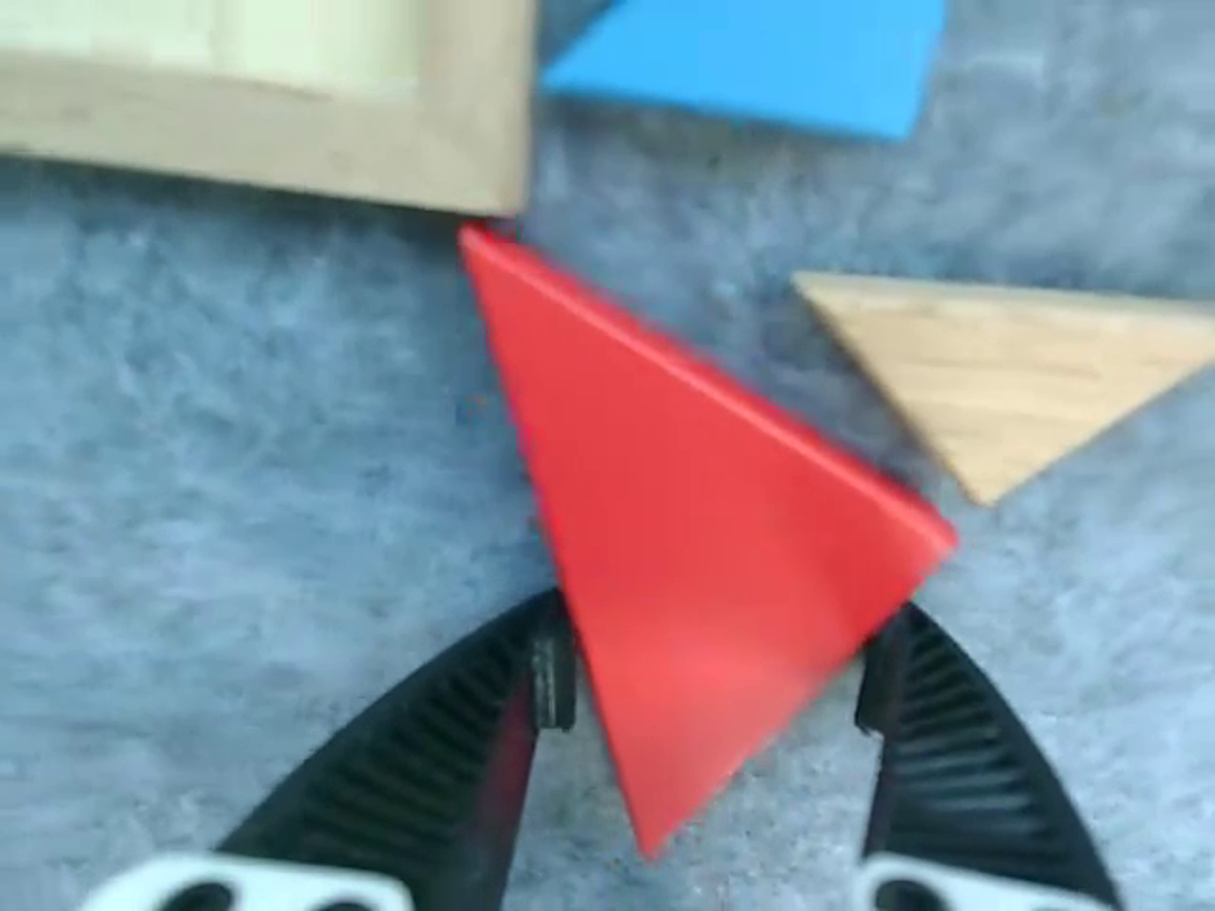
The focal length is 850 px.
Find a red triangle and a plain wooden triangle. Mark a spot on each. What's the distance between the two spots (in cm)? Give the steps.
Red triangle: pixel (693, 551), depth ≈ 9.8 cm
Plain wooden triangle: pixel (1016, 371), depth ≈ 8.9 cm
Gap in the image plane ≈ 3.8 cm
Depth gap = 9.8 − 8.9 = 0.9 cm
Total distance = √(gap in the image plane² + depth gap²) = √(3.8² + 0.9²) = 3.9 cm
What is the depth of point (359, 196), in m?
0.082
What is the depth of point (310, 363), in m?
0.098
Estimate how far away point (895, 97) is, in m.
0.075
